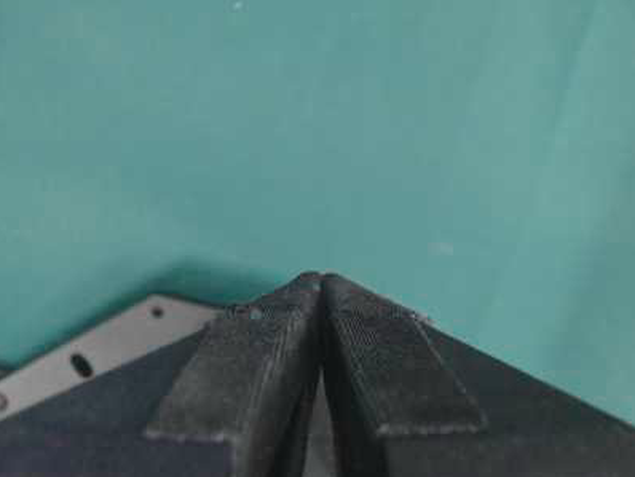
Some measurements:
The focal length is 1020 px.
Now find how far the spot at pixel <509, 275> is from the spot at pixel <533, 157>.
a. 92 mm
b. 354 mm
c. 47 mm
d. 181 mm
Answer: c
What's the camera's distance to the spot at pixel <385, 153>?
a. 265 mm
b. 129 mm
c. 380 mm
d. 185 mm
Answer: c
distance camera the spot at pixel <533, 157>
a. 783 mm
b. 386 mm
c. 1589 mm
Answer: b
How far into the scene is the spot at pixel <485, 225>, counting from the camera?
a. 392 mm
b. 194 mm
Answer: a
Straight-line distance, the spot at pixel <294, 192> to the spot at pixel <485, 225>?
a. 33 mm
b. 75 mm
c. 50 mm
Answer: b
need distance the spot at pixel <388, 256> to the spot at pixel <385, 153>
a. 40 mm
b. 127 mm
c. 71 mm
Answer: a
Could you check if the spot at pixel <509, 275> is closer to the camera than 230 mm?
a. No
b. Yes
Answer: a
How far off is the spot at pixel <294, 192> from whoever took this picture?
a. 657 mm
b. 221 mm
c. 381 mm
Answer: c
